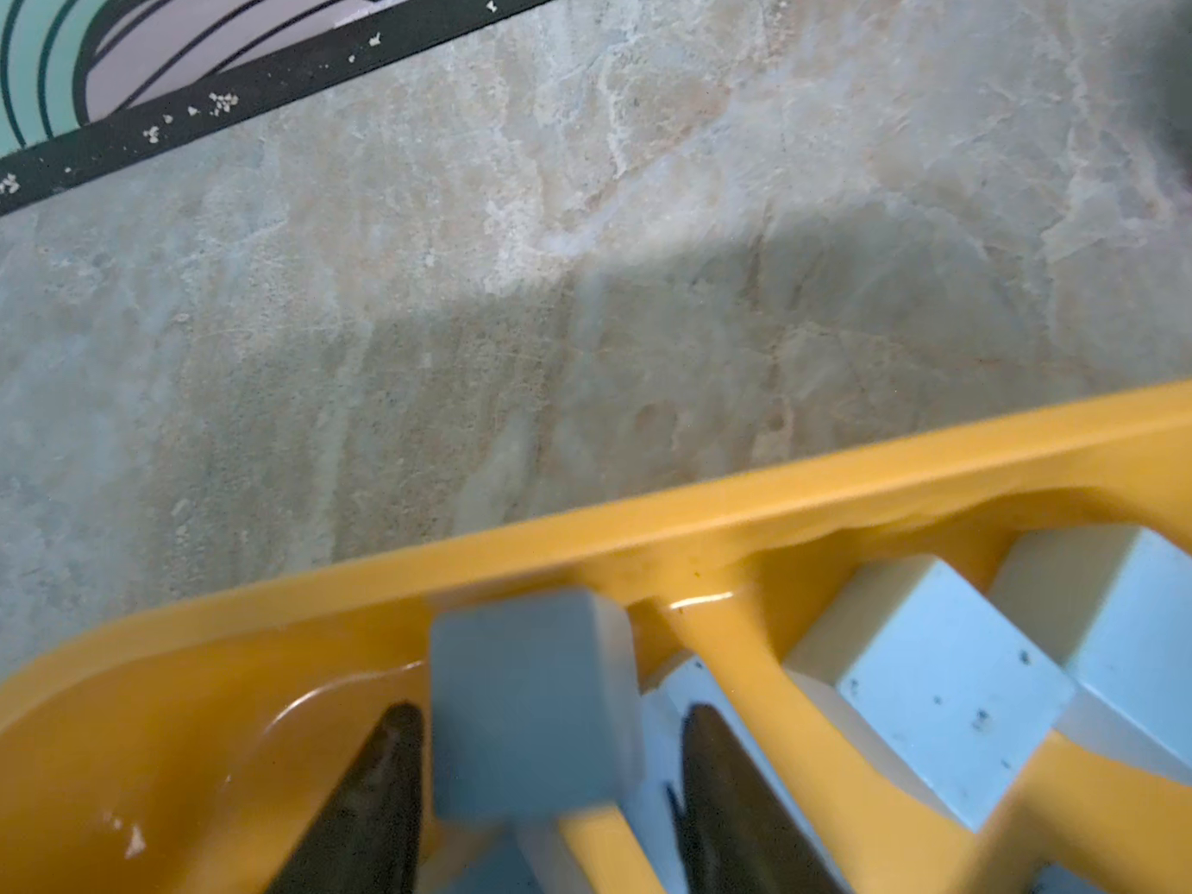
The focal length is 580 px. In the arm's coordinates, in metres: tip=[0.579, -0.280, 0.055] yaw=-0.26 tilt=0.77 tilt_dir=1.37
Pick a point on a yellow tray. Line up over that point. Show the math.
Yellow tray: pixel (141, 771)
Where the gripper would land: (549, 722)
Error right in the image ≈ -0.076 m
Error up in the image ≈ -0.010 m
Image right, in the arm's axes = (cos(yaw), sin(yaw)) = (cos(-0.26), sin(-0.26)) = (0.966, -0.257)
Image up, in the arm's axes = (-sin(yaw), cos(yaw)) = (0.257, 0.966)
Move = error right × image right + error up × image up = -0.076 × (0.966, -0.257) + (-0.010) × (0.257, 0.966) = (-0.076, 0.010) m
Goal = tip + move = (0.579, -0.280) + (-0.076, 0.010) = (0.503, -0.270) m
Distance to move = √((-0.076)² + 0.010²) = 0.077 m
Lined up before the move (within 0.02 m)? 0.077 ≥ 0.02, so no
